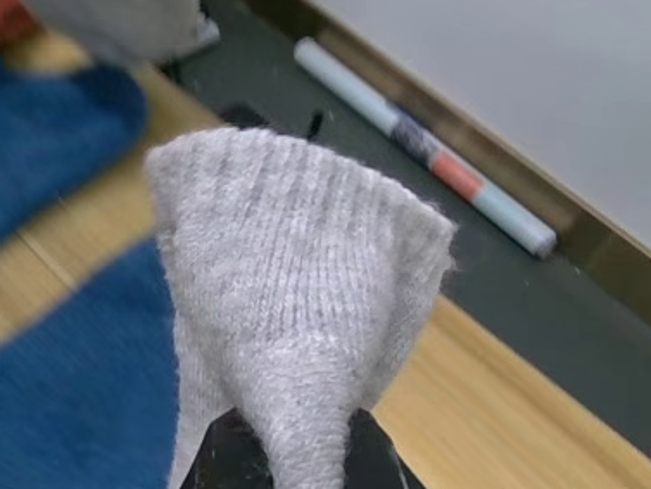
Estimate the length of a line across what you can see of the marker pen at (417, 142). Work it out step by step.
Actual size ≈ 58.2 cm
Endpoints: (295, 44), (551, 249)
Apparent size = sqrt((551 - 295)^2 + (249 - 44)^2) = 328 px
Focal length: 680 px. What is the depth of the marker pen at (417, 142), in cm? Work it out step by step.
Distance = focal length * actual size / apparent size = 680 * 58.2 / 328 = 120.7 cm
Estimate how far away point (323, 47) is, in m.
1.259
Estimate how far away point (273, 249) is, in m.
0.096
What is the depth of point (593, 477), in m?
0.235
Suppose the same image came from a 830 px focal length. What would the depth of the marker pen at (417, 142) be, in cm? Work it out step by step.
Distance = focal length * actual size / apparent size = 830 * 58.2 / 328 = 147.3 cm
